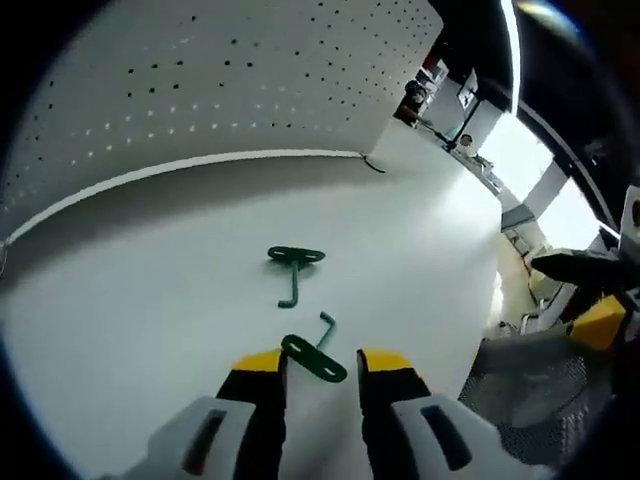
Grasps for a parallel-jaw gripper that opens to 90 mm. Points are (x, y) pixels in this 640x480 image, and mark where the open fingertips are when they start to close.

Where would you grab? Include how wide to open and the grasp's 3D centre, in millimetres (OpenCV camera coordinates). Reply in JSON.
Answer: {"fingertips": [[274, 290], [307, 242]], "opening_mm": 58, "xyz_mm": [-22, 11, 166]}

